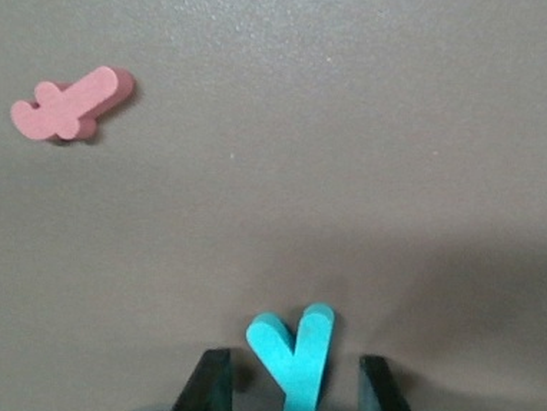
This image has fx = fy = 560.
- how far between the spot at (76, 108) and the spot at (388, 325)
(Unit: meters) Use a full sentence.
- The estimated distance from the spot at (388, 325) to the spot at (76, 108) is 0.104 meters.
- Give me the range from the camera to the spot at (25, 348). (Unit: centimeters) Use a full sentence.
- The camera is separated from the spot at (25, 348) by 18.1 centimeters.
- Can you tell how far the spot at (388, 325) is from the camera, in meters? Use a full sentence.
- The range from the camera to the spot at (388, 325) is 0.152 meters.
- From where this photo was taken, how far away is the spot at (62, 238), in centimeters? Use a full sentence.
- Measured from the camera, the spot at (62, 238) is 17.2 centimeters away.
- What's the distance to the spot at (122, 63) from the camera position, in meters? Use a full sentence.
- From the viewpoint of this photo, the spot at (122, 63) is 0.160 meters away.
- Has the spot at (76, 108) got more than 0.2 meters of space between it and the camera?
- no
